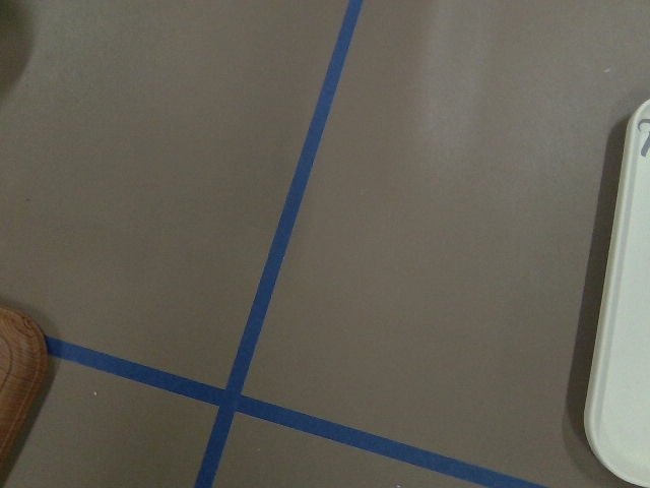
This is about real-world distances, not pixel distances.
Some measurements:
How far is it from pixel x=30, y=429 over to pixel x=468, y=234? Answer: Roughly 11.7 inches in a straight line.
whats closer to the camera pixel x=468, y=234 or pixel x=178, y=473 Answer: Pixel x=178, y=473 sits closer.
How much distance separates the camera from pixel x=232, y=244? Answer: It's roughly 12.1 inches from the lens.
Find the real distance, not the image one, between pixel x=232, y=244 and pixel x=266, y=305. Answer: 1.8 inches
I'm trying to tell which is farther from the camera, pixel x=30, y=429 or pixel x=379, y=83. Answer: Pixel x=379, y=83.
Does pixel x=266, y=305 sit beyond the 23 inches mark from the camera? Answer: No.
